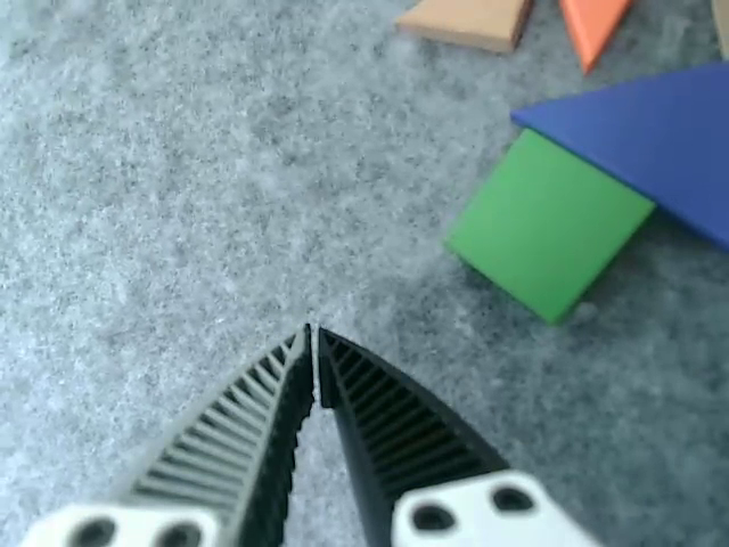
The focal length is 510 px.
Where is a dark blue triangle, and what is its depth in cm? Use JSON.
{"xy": [649, 137], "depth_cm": 11.9}
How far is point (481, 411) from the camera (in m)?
0.136
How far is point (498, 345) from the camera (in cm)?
13.6
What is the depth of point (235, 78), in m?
0.174
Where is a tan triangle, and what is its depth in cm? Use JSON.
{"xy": [467, 21], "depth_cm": 13.9}
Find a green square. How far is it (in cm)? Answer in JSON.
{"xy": [547, 222], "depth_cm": 12.5}
